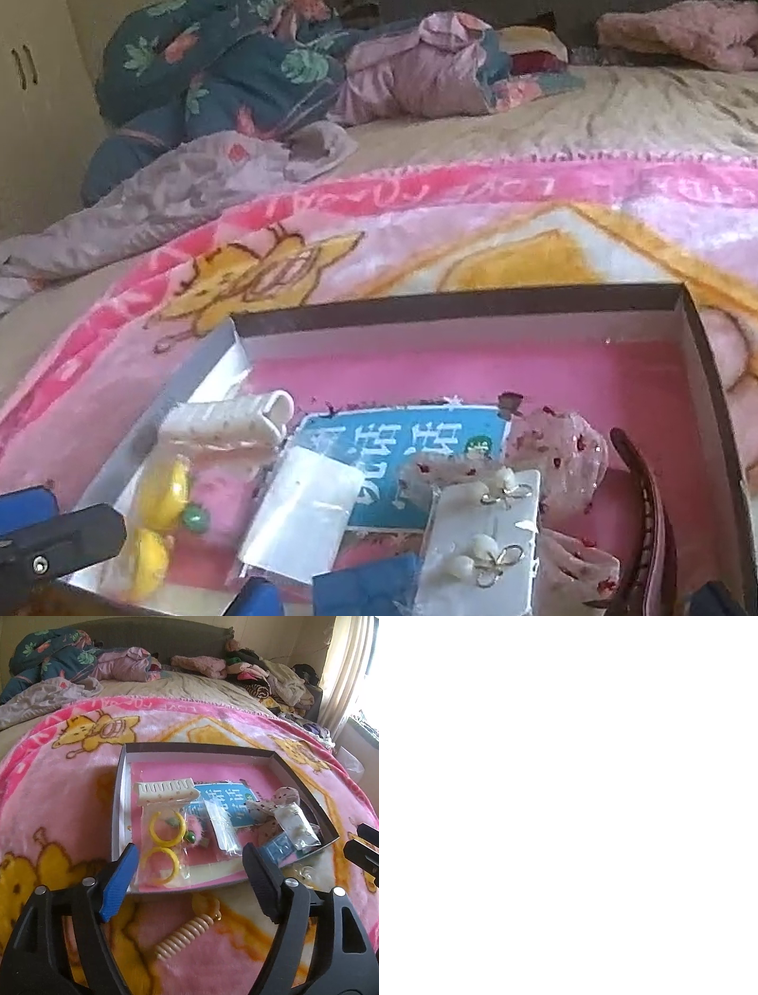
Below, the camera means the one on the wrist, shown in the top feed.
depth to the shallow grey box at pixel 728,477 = 18.3 cm
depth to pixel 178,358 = 45.8 cm
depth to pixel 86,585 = 24.6 cm
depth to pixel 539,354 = 32.9 cm
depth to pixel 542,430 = 20.8 cm
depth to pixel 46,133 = 234.3 cm
